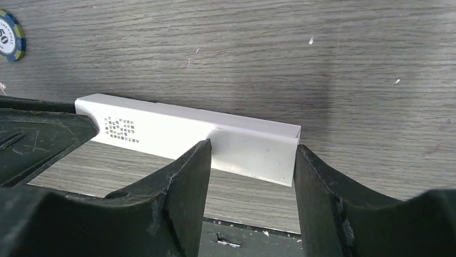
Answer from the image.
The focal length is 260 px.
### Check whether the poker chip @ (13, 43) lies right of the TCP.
No.

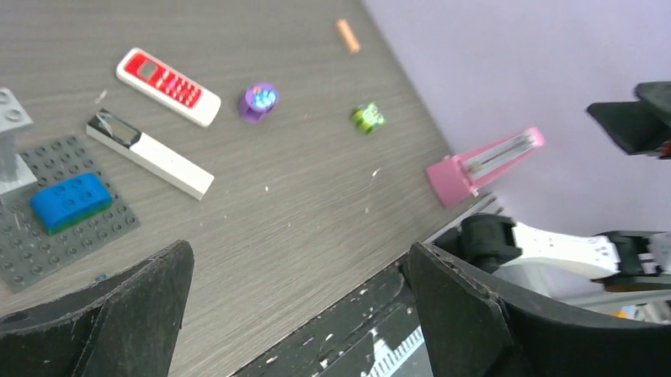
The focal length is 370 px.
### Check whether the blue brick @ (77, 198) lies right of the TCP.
No.

